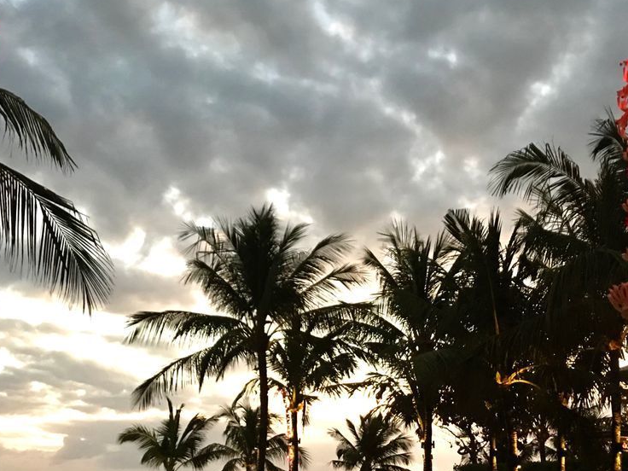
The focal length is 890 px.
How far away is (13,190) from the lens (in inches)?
295

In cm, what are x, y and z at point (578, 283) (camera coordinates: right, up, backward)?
(389, -70, -1272)

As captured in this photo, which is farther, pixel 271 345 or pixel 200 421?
pixel 200 421

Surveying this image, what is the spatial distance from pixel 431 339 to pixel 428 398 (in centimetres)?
188

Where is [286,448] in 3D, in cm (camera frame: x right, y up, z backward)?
(-107, -823, -3397)

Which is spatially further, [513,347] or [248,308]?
[248,308]

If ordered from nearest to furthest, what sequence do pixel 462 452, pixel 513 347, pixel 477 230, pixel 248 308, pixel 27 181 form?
pixel 27 181
pixel 513 347
pixel 477 230
pixel 248 308
pixel 462 452

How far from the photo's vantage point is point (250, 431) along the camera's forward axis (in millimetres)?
33186

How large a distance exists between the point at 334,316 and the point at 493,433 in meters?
5.91

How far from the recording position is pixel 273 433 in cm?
3816

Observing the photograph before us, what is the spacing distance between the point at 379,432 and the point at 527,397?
61.6 ft

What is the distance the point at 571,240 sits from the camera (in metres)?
15.6

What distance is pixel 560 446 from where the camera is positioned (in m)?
22.1

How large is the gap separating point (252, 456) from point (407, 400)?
40.8 feet

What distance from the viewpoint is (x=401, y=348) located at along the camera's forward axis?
23.7m

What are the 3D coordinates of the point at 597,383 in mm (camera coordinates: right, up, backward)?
(6871, -3576, -20785)

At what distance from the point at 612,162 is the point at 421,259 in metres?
10.6

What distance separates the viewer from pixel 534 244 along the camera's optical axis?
16361 mm

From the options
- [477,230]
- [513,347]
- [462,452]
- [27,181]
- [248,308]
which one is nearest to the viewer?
[27,181]

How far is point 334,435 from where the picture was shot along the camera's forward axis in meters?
40.4

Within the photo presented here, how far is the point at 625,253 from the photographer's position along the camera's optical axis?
585cm

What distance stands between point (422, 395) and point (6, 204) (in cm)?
1791

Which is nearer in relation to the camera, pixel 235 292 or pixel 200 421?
pixel 235 292
